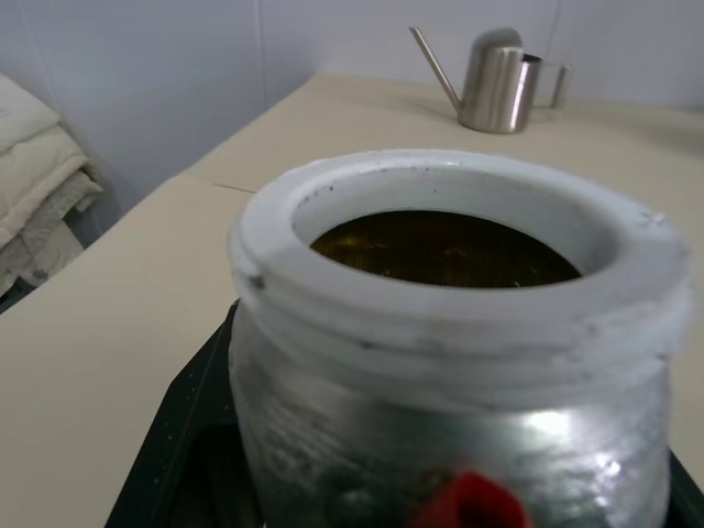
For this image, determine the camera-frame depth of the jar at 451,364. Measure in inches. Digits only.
2.4
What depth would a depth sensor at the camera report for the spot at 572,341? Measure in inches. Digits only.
2.4
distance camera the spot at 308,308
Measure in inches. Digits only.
2.6
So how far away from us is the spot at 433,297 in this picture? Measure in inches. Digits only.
2.5
